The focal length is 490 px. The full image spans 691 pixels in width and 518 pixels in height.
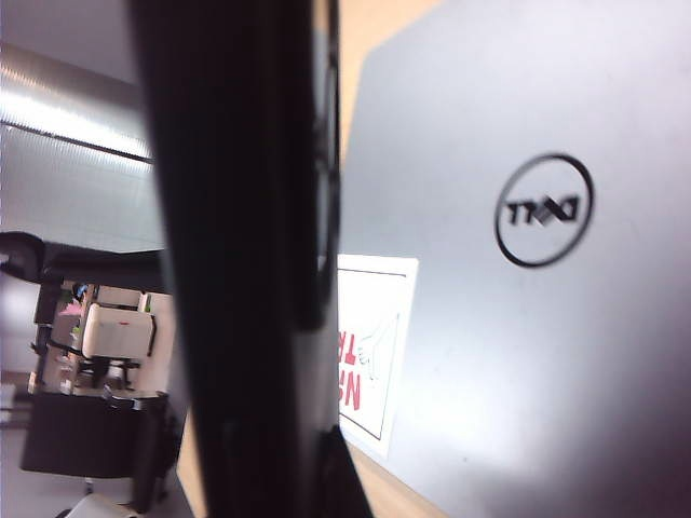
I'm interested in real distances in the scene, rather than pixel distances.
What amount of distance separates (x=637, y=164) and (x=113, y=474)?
2.770 meters

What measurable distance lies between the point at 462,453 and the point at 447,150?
0.126 meters

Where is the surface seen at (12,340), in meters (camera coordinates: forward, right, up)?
(4.289, -2.955, -0.724)

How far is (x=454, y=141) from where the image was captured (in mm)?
217

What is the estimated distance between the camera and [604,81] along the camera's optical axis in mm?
156

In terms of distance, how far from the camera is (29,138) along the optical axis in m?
3.493

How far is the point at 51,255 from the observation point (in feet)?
3.713

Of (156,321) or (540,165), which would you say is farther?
(156,321)

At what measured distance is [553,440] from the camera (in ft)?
0.484

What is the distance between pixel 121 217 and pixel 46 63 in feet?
3.931

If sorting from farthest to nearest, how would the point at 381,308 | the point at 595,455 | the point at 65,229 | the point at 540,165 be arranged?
the point at 65,229 → the point at 381,308 → the point at 540,165 → the point at 595,455

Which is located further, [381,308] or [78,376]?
[78,376]

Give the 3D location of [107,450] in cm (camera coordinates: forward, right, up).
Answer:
(239.3, -118.4, -93.7)

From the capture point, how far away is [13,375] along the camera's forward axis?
427.8cm

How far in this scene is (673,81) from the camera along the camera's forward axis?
13.6 cm

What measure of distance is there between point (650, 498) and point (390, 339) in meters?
0.125

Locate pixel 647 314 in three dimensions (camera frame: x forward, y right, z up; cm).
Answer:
(13.0, 7.8, -1.5)

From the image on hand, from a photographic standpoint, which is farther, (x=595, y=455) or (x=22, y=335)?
(x=22, y=335)

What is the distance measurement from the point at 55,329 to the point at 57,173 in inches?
58.86

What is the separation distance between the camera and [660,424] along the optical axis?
0.122 m

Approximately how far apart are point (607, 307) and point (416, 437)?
0.098 metres

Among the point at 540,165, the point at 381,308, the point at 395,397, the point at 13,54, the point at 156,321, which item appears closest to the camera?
the point at 540,165

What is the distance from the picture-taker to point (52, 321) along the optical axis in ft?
14.413
